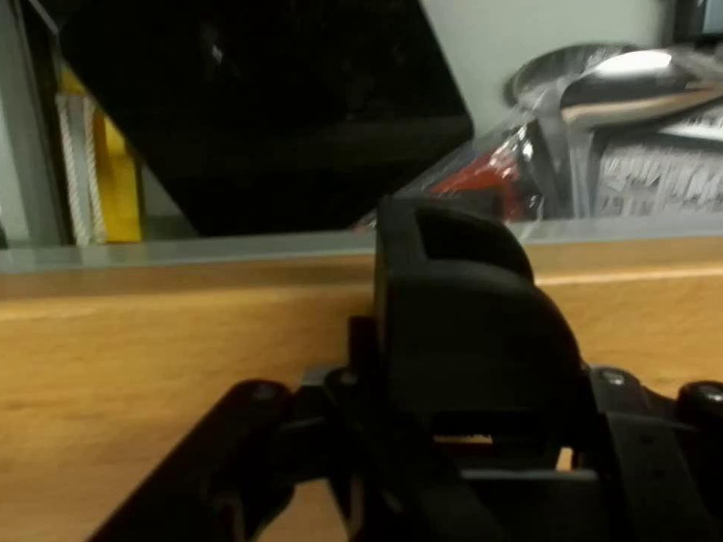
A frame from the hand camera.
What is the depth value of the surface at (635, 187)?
approximately 0.297 m
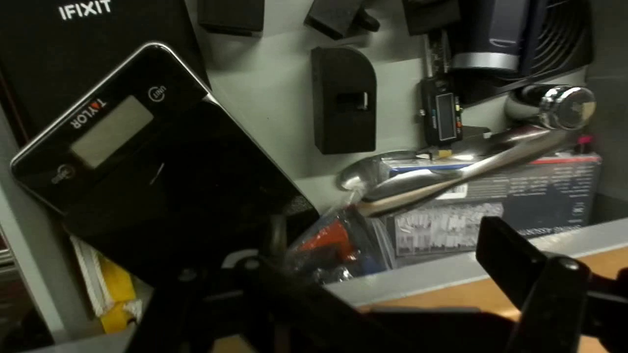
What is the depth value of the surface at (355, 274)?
approximately 0.304 m
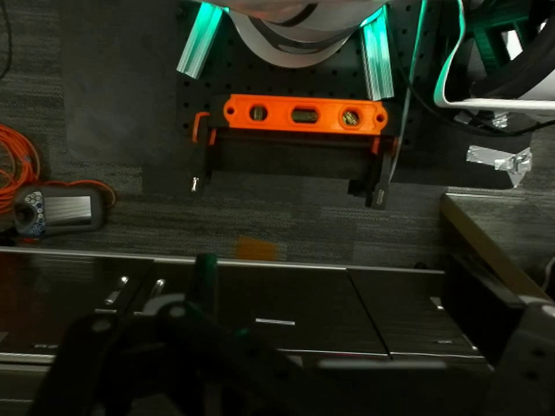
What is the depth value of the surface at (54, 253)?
approximately 1.263 m
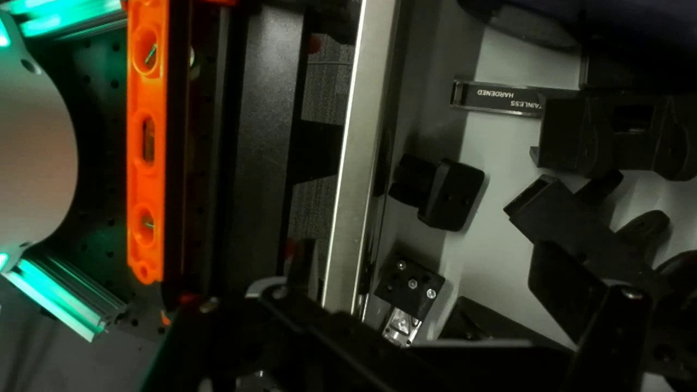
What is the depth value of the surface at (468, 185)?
approximately 0.232 m
